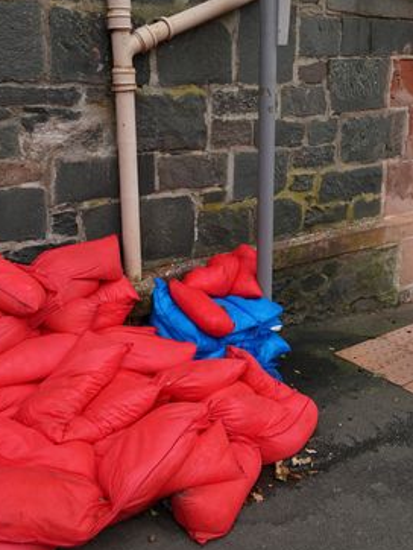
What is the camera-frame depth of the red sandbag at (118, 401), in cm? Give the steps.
Opposite edges: (64, 440), (161, 386)
Real span across the view ≈ 40.8 cm
Apparent span = √((161 - 64)² + (440 - 386)²) = 111 px
Focal length ≈ 610 px
Depth = focal length · real span / apparent span = 610 · 40.8 / 111 = 224.2 cm
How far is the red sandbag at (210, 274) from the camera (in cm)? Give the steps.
Opposite edges: (181, 278), (234, 278)
Real span across the view ≈ 26.8 cm
Apparent span = 234 - 181 = 53 px
Depth = focal length · real span / apparent span = 610 · 26.8 / 53 = 308.5 cm
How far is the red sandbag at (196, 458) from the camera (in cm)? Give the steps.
Opposite edges: (161, 493), (240, 468)
Real span across the view ≈ 29.0 cm
Apparent span = √((240 - 161)² + (493 - 468)²) = 83 px
Depth = focal length · real span / apparent span = 610 · 29.0 / 83 = 213.1 cm
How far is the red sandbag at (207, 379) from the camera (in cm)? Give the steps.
Opposite edges: (159, 396), (245, 365)
Real span across the view ≈ 36.4 cm
Apparent span = √((245 - 159)² + (396 - 365)²) = 91 px
Depth = focal length · real span / apparent span = 610 · 36.4 / 91 = 244.0 cm
